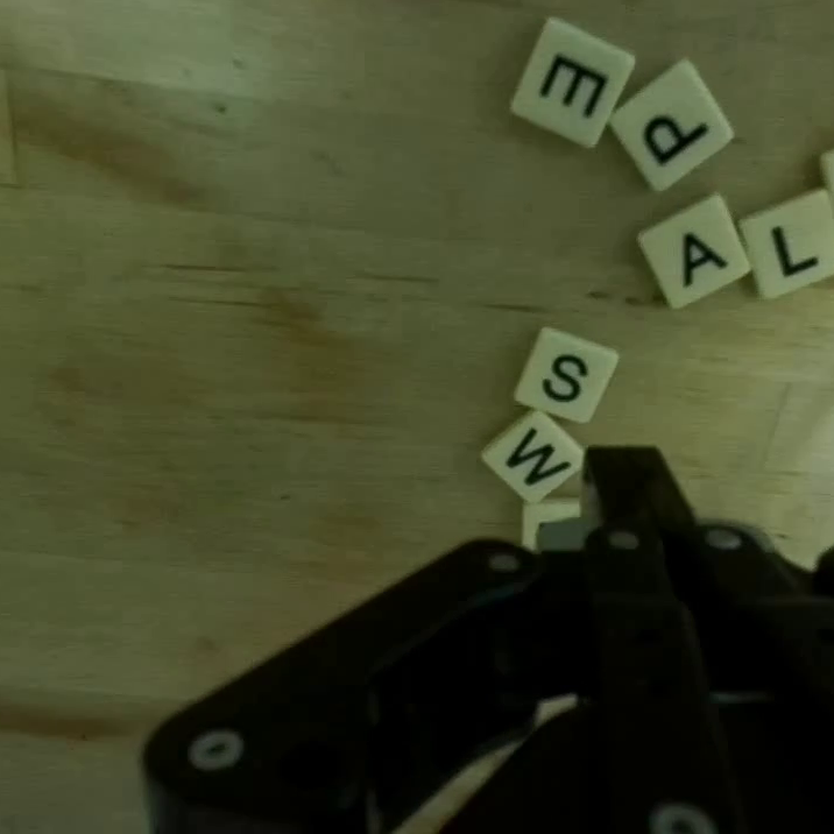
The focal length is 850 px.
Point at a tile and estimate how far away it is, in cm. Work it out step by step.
Position in the image: (579, 69)
Endpoints: (527, 63), (616, 103)
Apparent size = sqrt((616 - 527)**2 + (103 - 63)**2) = 98 px
Actual size ~ 1.9 cm
Depth = focal length * actual size / apparent size = 850 * 1.9 / 98 = 16.5 cm
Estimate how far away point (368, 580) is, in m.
0.22
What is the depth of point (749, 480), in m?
0.21
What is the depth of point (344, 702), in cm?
9.2
